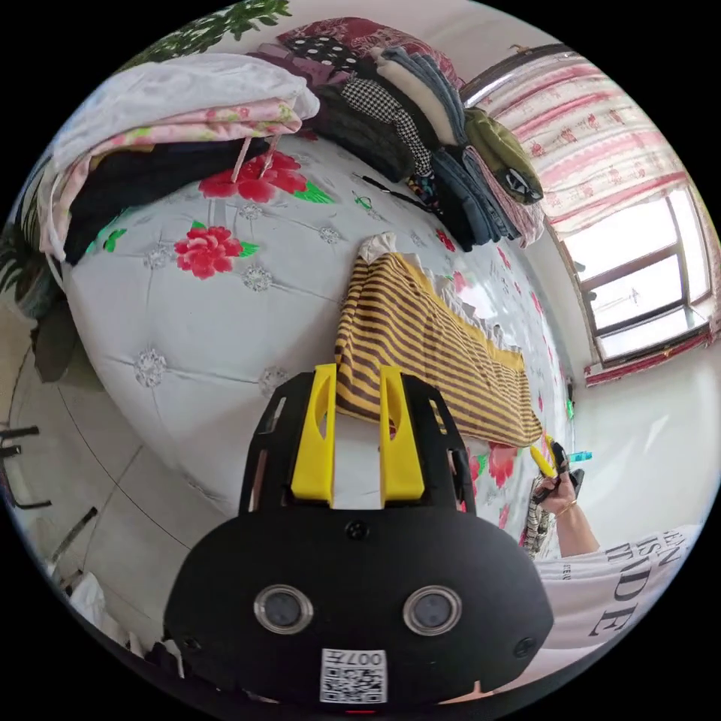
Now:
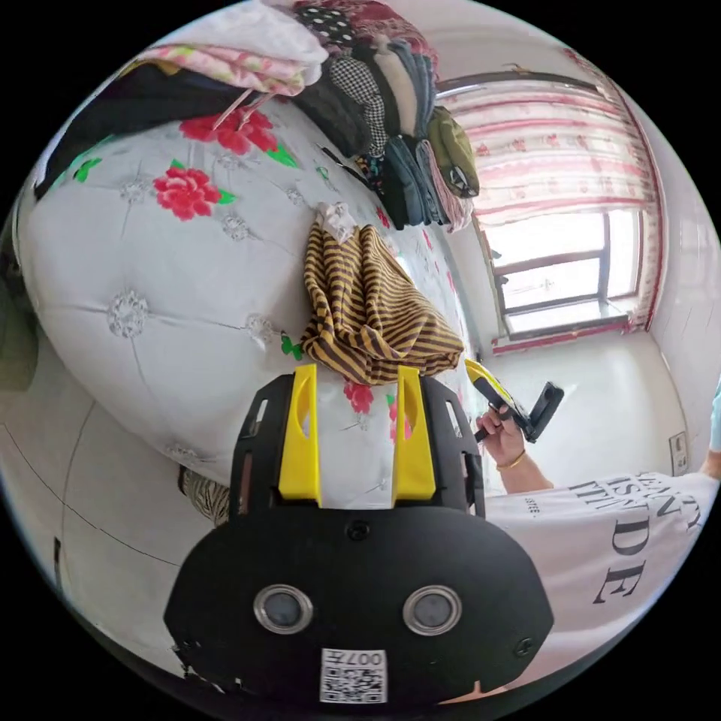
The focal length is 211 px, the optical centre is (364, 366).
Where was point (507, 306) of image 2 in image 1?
[598, 326]
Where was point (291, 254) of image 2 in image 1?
[322, 297]
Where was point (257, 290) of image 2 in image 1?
[277, 341]
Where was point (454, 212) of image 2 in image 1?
[523, 222]
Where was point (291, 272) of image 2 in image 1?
[321, 316]
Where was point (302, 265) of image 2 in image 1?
[338, 306]
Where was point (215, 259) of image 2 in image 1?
[235, 313]
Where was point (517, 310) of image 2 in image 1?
[609, 330]
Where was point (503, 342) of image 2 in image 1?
[596, 369]
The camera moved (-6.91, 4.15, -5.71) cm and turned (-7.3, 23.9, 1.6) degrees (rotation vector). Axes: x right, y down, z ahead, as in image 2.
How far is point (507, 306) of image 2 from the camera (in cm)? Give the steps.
Same point in image 1: (598, 326)
Lens distortion: too large to triangulate
Depth by eye ≈ 270.4 cm
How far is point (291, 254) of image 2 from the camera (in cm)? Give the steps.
Same point in image 1: (322, 297)
Lens distortion: too large to triangulate
Depth by eye ≈ 30.2 cm
